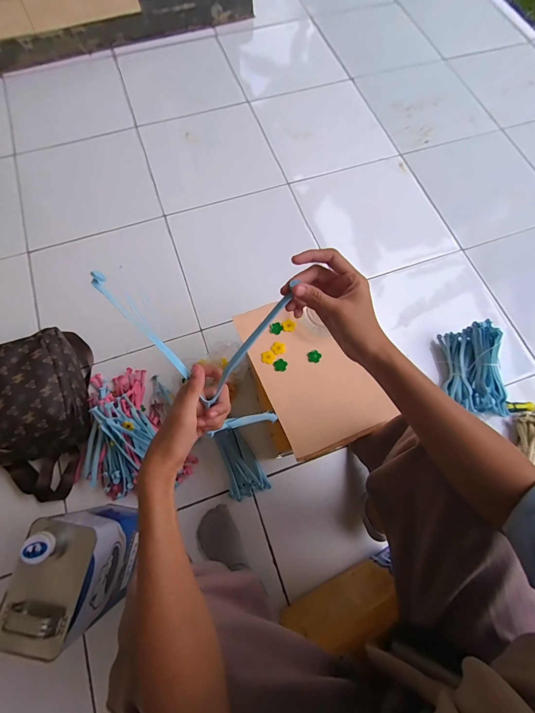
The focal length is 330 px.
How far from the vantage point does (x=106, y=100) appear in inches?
45.58

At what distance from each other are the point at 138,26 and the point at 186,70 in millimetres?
185

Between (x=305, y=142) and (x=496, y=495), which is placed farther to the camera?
(x=305, y=142)

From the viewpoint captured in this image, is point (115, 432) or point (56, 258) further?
point (56, 258)

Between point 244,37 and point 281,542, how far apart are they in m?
1.728

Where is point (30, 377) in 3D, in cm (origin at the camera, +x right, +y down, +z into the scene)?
(-47.6, 4.2, 66.7)

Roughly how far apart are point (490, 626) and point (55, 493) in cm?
79.1

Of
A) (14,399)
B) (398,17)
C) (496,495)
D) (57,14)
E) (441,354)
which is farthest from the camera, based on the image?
(398,17)

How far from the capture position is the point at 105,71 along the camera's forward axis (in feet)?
3.830

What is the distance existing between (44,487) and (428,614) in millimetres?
749

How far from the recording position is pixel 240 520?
711mm

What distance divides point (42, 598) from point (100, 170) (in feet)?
3.627

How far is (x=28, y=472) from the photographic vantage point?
718mm

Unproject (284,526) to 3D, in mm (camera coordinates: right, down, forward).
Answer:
(37, 366, 712)

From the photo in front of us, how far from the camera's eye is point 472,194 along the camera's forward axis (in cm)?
124.4

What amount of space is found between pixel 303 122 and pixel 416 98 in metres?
0.386

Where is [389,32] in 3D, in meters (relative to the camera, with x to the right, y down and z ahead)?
(0.531, -1.412, 1.445)

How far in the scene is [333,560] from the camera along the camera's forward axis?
0.690m

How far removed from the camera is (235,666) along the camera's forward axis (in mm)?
319

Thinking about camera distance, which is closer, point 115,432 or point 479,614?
point 479,614

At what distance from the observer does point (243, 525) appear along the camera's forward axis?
0.709 metres

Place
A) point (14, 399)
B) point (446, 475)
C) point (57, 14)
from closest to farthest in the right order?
1. point (446, 475)
2. point (14, 399)
3. point (57, 14)

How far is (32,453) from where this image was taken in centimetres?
67.7
